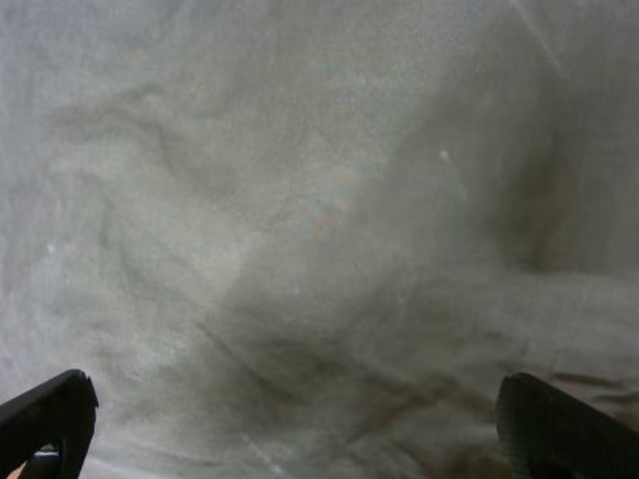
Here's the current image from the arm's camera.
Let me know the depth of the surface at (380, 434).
17.7 centimetres.

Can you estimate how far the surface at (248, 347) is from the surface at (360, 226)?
7.4 centimetres.

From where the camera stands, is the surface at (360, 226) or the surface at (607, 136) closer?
The surface at (607, 136).

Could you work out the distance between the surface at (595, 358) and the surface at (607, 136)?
7.2 centimetres.

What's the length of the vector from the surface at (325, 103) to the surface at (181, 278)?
9.7 centimetres.

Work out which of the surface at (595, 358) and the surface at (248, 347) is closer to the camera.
The surface at (595, 358).

